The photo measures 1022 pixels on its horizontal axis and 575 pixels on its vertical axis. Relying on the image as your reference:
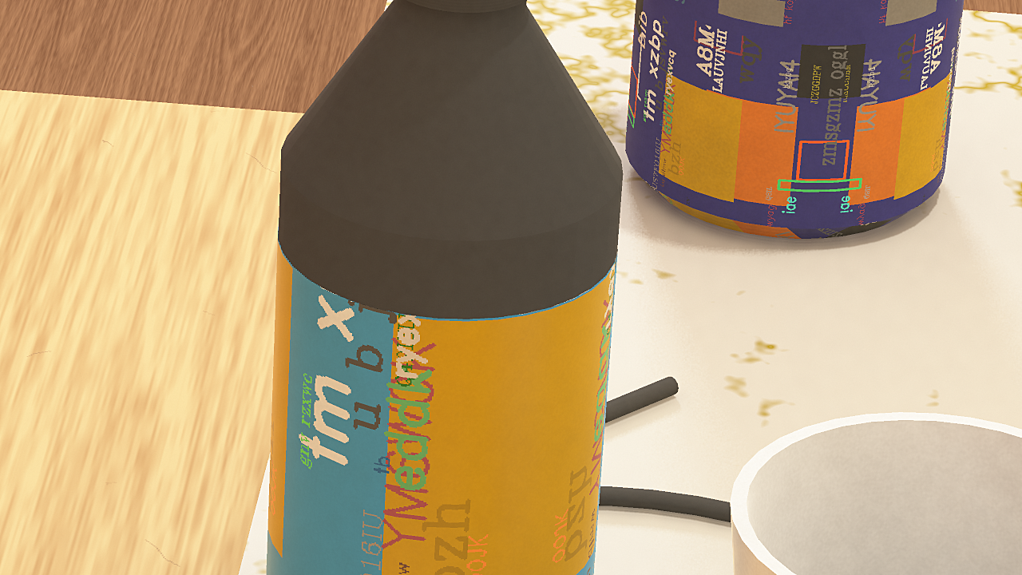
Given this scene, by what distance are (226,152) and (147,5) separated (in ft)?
6.372

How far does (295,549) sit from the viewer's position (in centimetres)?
92.3

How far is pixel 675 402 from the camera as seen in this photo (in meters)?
1.067

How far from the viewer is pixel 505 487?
0.902m

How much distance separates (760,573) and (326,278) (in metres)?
0.120

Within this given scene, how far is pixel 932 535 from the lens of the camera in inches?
34.44

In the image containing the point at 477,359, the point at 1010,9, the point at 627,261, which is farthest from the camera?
the point at 1010,9

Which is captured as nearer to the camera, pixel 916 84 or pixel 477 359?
pixel 477 359

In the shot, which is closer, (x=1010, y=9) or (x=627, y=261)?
(x=627, y=261)

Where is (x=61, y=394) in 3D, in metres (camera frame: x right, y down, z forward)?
(-0.106, 0.025, 1.058)

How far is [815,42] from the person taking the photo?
43.83 inches

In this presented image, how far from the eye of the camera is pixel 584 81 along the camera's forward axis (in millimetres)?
1221

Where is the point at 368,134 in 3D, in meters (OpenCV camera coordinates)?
(-0.028, -0.030, 0.879)

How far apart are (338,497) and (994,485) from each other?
134 millimetres

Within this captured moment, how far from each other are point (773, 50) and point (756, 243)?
55 millimetres

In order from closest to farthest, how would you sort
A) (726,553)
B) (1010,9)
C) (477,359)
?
1. (477,359)
2. (726,553)
3. (1010,9)

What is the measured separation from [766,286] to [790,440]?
26.7cm

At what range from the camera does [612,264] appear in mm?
904

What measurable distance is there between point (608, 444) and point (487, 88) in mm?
190

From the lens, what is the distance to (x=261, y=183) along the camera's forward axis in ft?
3.806

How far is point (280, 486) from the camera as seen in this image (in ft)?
3.030

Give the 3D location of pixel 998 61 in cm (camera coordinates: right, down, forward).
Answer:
(13.5, -6.3, 124.8)
